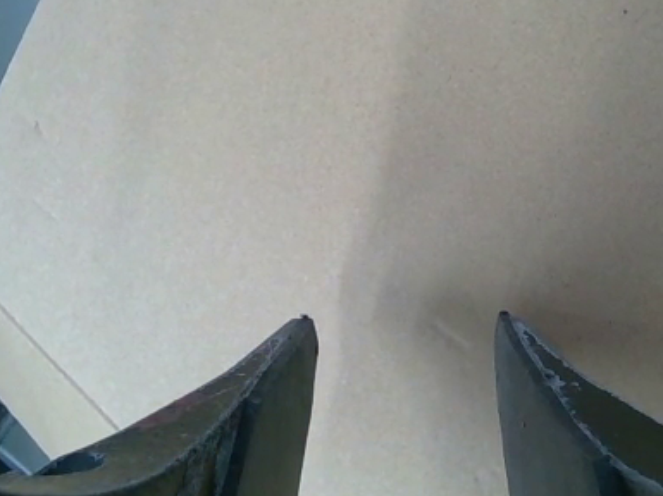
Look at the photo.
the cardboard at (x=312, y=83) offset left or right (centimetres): left: 2.4
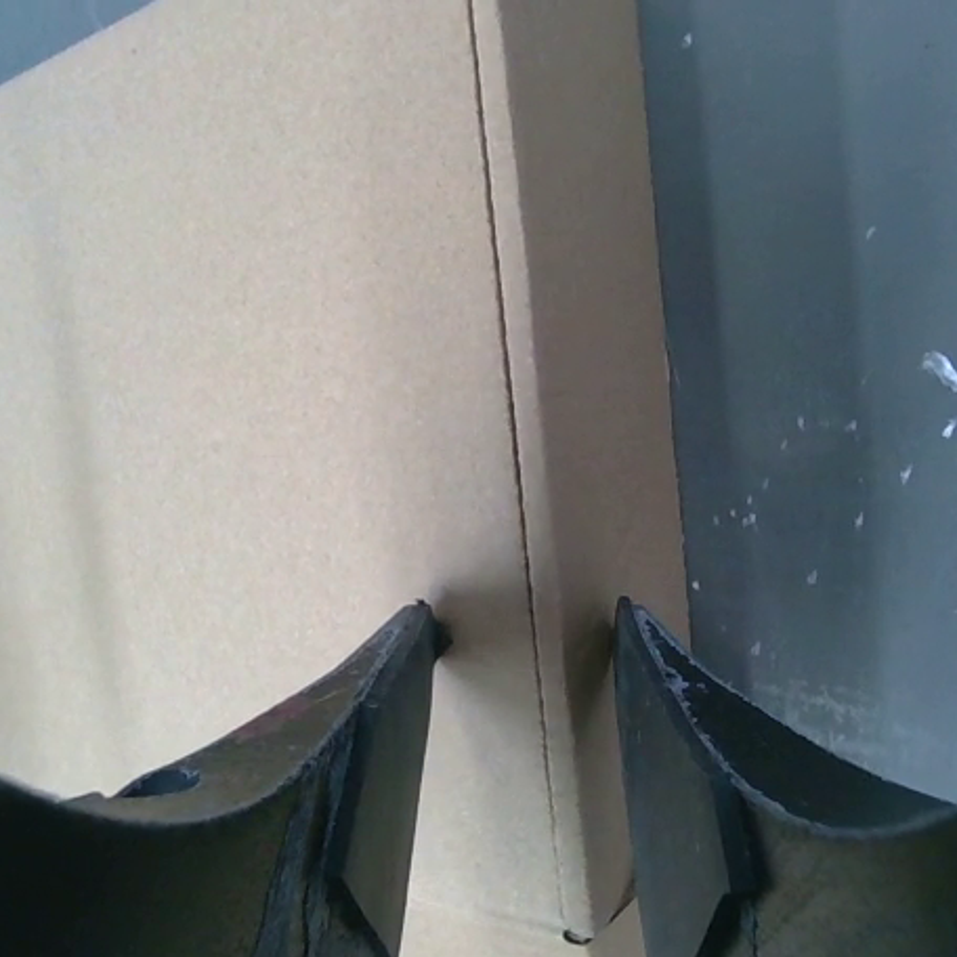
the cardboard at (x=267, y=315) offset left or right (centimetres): left: 4.9
